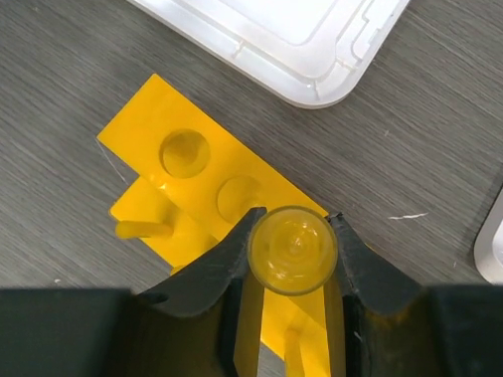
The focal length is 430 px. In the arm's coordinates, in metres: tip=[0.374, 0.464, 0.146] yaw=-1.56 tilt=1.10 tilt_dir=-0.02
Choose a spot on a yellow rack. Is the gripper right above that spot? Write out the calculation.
Yellow rack: pixel (205, 184)
Spot straight below the gripper: (292, 219)
Offset right in the image ≈ -0.036 m
Offset up in the image ≈ 0.017 m
Image right, in the arm's axes = (cos(yaw), sin(yaw)) = (cos(-1.56), sin(-1.56)) = (0.011, -1.000)
Image up, in the arm's axes = (-sin(yaw), cos(yaw)) = (1.000, 0.011)
Move = offset right * image right + offset up * image up = -0.036 * (0.011, -1.000) + 0.017 * (1.000, 0.011) = (0.017, 0.036) m
Goal = tip + move = (0.374, 0.464) + (0.017, 0.036) = (0.391, 0.500) m
Length of the move = sqrt(0.017^2 + 0.036^2) = 0.040 m
Lined up (within 0.02 m)? 0.040 >= 0.02, so no
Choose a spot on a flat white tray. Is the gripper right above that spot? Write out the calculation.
Flat white tray: pixel (262, 3)
Spot straight below the gripper: (292, 219)
Offset right in the image ≈ -0.016 m
Offset up in the image ≈ 0.157 m
Image right, in the arm's axes = (cos(yaw), sin(yaw)) = (cos(-1.56), sin(-1.56)) = (0.011, -1.000)
Image up, in the arm's axes = (-sin(yaw), cos(yaw)) = (1.000, 0.011)
Move = offset right * image right + offset up * image up = -0.016 * (0.011, -1.000) + 0.157 * (1.000, 0.011) = (0.157, 0.018) m
Goal = tip + move = (0.374, 0.464) + (0.157, 0.018) = (0.531, 0.482) m
Length of the move = sqrt(0.157^2 + 0.018^2) = 0.158 m
Lined up (within 0.02 m)? 0.158 >= 0.02, so no
